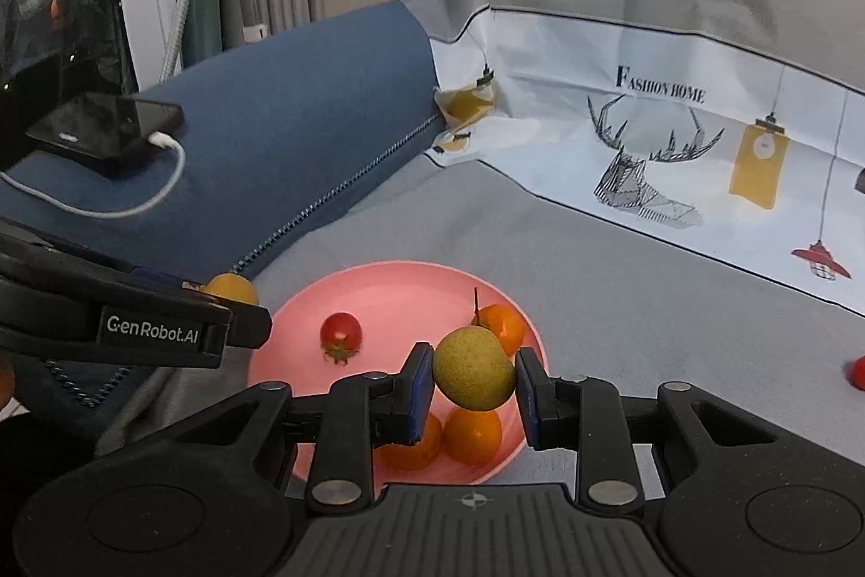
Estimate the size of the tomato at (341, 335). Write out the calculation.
True size ≈ 3.6 cm
Edge pixels: (341, 312), (341, 363)
Size in pixels = 363 − 312 = 51 px
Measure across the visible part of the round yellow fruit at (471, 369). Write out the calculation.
True size ≈ 2.6 cm
Edge pixels: (450, 333), (494, 408)
Size in pixels = √((494 − 450)² + (408 − 333)²) = 87 px
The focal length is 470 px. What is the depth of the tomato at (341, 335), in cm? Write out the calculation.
Depth = focal length × true size / size in pixels = 470 × 3.6 / 51 = 33.2 cm
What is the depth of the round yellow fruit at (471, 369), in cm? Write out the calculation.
Depth = focal length × true size / size in pixels = 470 × 2.6 / 87 = 14.0 cm
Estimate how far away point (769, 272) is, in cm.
40.8
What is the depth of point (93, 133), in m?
0.251
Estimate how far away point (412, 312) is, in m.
0.355
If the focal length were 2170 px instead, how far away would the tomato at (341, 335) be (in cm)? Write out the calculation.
Depth = focal length × true size / size in pixels = 2170 × 3.6 / 51 = 153.2 cm
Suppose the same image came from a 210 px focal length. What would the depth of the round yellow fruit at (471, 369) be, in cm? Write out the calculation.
Depth = focal length × true size / size in pixels = 210 × 2.6 / 87 = 6.3 cm
